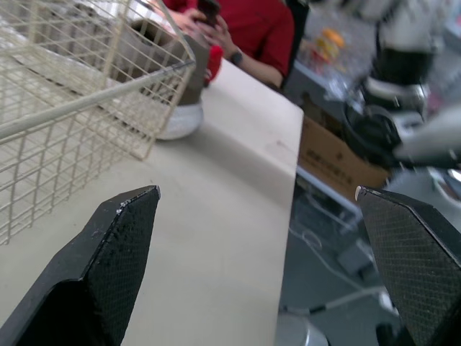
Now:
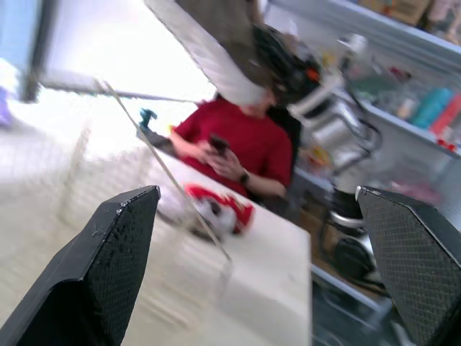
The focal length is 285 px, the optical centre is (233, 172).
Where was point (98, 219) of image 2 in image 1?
on the gripper
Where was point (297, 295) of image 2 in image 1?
[284, 157]
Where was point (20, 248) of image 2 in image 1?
out of view
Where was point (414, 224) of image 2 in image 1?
on the gripper
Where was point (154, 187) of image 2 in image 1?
on the gripper
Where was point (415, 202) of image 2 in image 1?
on the gripper
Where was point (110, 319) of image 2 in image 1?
on the gripper
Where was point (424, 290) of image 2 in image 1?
on the gripper
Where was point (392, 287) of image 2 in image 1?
on the gripper
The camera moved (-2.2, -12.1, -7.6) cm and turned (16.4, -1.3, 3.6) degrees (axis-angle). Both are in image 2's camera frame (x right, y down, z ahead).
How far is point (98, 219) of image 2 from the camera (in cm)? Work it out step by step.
Same point in image 1: it moves with the camera, so can't triangulate
Depth by eye ≈ 7.0 cm
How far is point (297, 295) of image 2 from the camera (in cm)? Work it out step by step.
Same point in image 1: (284, 157)
Lens distortion: small
Without the rotation = (284, 157) rotated by (-16.4, 1.3, -3.6) degrees = (294, 236)
Shift in y = 236 - 295 = -59 px
Pixels from centre = 236 - 172 = 64 px
Depth = (focal length · move down - pixels from centre · move ahead) / shift = (285 · (-12.1) - 64 · (-7.6)) / (-59) = (-3448.5 - (-486.4)) / (-59) = -2962.1 / (-59) = 50.2 cm
